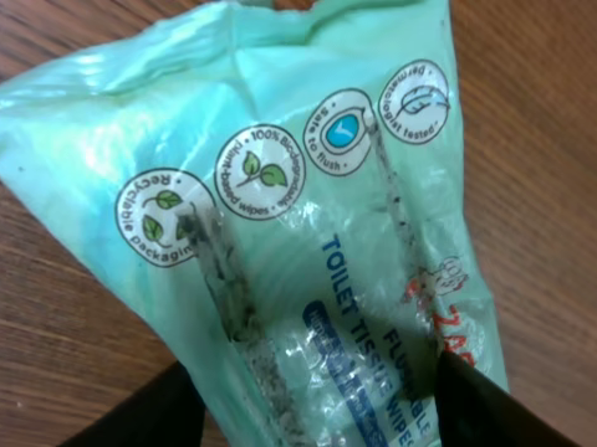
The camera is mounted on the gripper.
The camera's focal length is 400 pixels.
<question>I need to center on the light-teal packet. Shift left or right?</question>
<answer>left</answer>
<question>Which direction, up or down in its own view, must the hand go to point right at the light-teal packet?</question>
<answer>up</answer>
